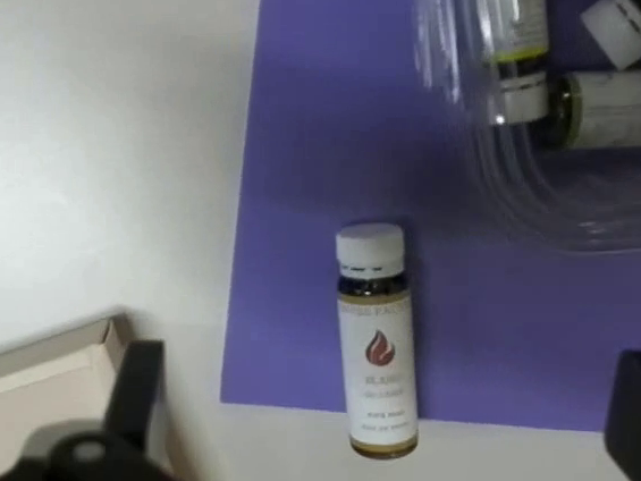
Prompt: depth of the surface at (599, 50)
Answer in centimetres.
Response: 27.7

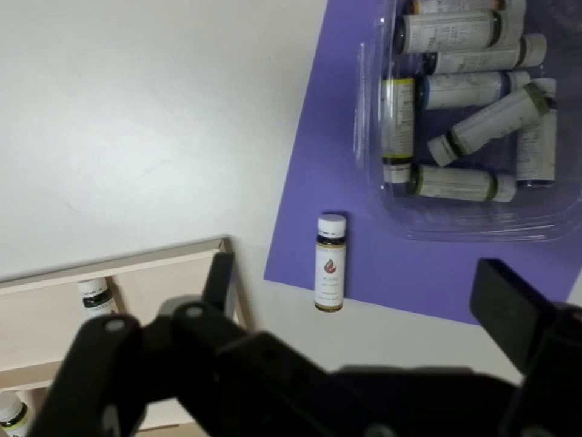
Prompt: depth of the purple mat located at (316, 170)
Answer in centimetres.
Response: 35.8

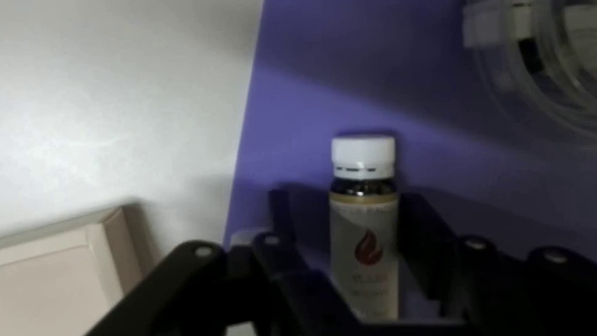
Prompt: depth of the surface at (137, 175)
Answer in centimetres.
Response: 16.9

